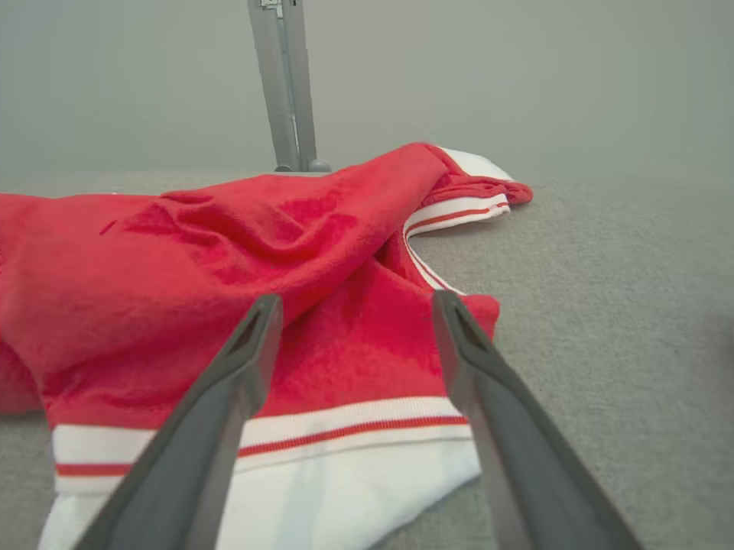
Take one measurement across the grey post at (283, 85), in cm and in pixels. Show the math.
Actual size ≈ 7.4 cm
Opposite edges: (262, 89), (309, 82)
Apparent size = √((309 - 262)² + (89 - 82)²) = 48 px
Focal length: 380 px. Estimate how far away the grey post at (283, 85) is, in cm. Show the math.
Depth = focal length · actual size / apparent size = 380 · 7.4 / 48 = 58.6 cm
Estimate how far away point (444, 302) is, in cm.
9.8
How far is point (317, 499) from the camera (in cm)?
12.4
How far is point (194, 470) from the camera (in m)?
0.06
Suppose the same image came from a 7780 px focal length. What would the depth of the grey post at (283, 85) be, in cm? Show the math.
Depth = focal length · actual size / apparent size = 7780 · 7.4 / 48 = 1199.4 cm
